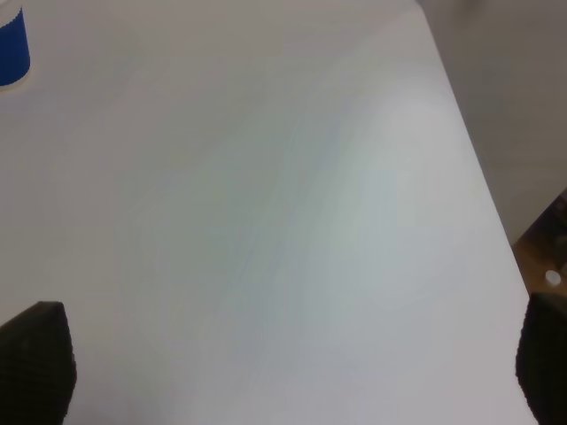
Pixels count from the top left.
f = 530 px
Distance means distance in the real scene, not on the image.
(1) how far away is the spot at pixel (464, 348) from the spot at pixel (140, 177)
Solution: 259 mm
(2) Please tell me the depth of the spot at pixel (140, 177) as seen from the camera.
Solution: 394 mm
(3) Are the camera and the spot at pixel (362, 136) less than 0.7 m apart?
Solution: yes
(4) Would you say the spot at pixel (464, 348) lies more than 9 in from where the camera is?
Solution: yes
